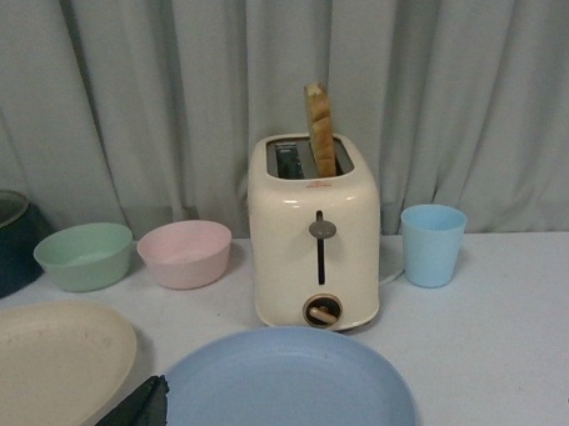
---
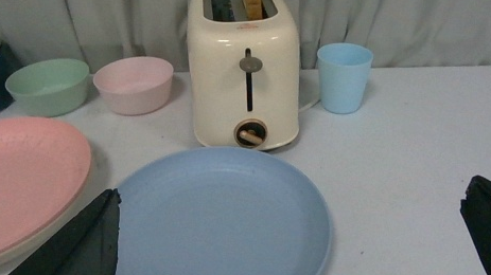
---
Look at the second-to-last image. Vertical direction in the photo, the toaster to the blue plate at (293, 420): down.
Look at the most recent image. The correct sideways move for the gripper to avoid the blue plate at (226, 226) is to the right.
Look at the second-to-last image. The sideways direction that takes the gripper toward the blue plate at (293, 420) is left.
